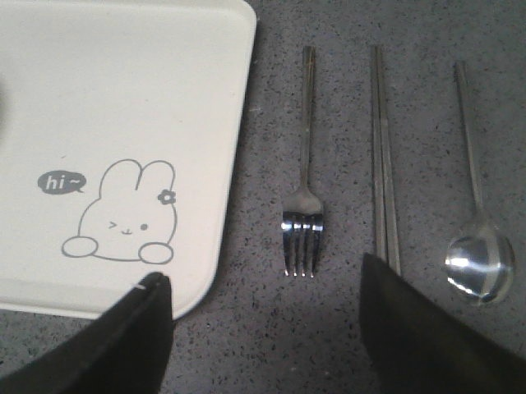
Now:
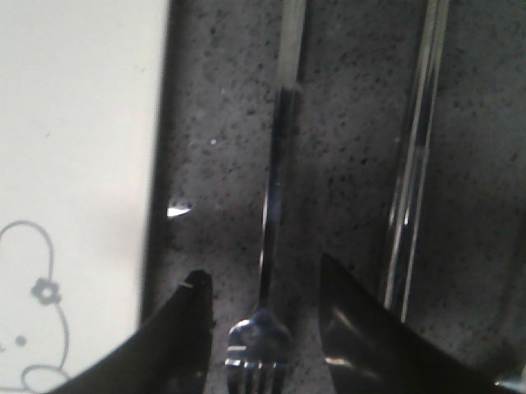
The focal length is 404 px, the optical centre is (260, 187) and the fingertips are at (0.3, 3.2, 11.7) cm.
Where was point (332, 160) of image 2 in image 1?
[335, 131]
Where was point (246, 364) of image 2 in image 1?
[295, 226]
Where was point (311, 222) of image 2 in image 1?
[328, 160]
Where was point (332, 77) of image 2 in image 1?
[330, 97]
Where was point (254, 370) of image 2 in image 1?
[300, 231]
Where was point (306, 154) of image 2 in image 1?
[321, 128]
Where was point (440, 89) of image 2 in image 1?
[387, 100]
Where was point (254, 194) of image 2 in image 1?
[293, 147]
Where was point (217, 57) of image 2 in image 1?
[270, 91]
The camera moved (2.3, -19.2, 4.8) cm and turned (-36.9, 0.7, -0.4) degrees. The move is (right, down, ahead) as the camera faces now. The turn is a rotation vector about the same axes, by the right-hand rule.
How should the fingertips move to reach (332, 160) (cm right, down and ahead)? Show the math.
Same point in image 1: (335, 131)
Lens distortion: small
Without the rotation = (335, 131) rotated by (36.9, -0.7, 0.4) degrees = (360, -212)
Shift in y = -212 - 160 = -372 px
Pixels from centre = -212 - 187 = -399 px
Depth = (focal length * move down - pixels from centre * move ahead) / shift = (404 * (-19.2) - (-399) * 4.8) / (-372) = (-7756.8 - (-1915.2)) / (-372) = -5841.6 / (-372) = 15.7 cm
Right of the camera = (x - centre x) * depth / focal length = (332 - 260) * 15.7 / 404 = 2.8 cm
Down from the camera = (y - centre y) * depth / focal length = (160 - 187) * 15.7 / 404 = -1.0 cm
From the fingertips = (right, down, depth) - fingertips = (2.8, -1.0, 15.7) - (0.3, 3.2, 11.7) = (2.5, -4.2, 4.0) cm
Would closing now pinch that exact spot? no
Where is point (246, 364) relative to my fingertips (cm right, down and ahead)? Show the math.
Same point in image 1: (295, 226)
Lens distortion: small
Without the rotation = (295, 226) rotated by (36.9, -0.7, 0.4) degrees = (296, -59)
Shift in y = -59 - 364 = -423 px
Pixels from centre = -59 - 187 = -246 px
Depth = (focal length * move down - pixels from centre * move ahead) / shift = (404 * (-19.2) - (-246) * 4.8) / (-423) = (-7756.8 - (-1180.8)) / (-423) = -6576 / (-423) = 15.5 cm
Right of the camera = (x - centre x) * depth / focal length = (246 - 260) * 15.5 / 404 = -0.5 cm
Down from the camera = (y - centre y) * depth / focal length = (364 - 187) * 15.5 / 404 = 6.8 cm
From the fingertips = (right, down, depth) - fingertips = (-0.5, 6.8, 15.5) - (0.3, 3.2, 11.7) = (-0.8, 3.6, 3.8) cm
Would closing now pinch that exact spot? no
